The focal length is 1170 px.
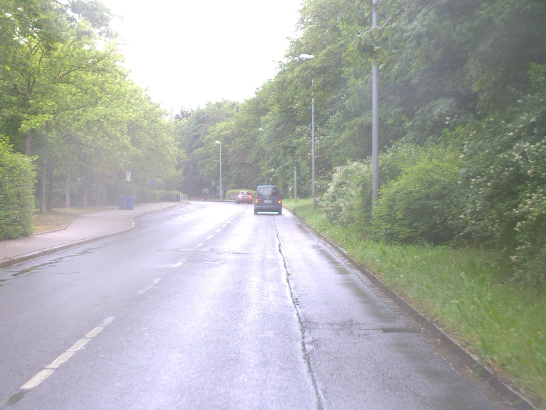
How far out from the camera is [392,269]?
62.3 feet

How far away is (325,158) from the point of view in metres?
66.9

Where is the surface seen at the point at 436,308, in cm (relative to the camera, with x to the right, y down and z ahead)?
(187, 117, 1333)

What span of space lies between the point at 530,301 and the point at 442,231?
32.5ft

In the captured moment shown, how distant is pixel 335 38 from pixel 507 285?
4616cm

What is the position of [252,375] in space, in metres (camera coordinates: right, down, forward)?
(-0.16, 1.38, 9.52)

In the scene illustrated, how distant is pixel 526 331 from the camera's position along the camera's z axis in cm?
1014

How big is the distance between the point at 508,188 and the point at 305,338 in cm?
325

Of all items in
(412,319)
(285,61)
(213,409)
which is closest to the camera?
(213,409)

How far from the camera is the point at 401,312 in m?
14.9

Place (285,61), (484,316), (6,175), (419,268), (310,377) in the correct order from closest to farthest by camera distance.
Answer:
(310,377), (484,316), (419,268), (6,175), (285,61)

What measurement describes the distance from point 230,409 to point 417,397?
1.58 meters

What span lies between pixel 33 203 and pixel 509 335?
86.4ft

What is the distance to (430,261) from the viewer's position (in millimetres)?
17753

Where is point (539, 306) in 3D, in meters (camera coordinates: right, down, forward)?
(2.70, 1.03, 11.89)

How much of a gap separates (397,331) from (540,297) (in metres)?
1.68

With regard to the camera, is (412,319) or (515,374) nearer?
(515,374)

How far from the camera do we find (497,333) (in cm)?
1030

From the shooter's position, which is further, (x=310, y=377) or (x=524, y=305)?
(x=524, y=305)

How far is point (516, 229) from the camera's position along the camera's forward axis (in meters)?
13.9

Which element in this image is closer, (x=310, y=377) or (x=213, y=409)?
(x=213, y=409)

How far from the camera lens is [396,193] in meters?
24.9

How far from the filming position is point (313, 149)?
223 ft
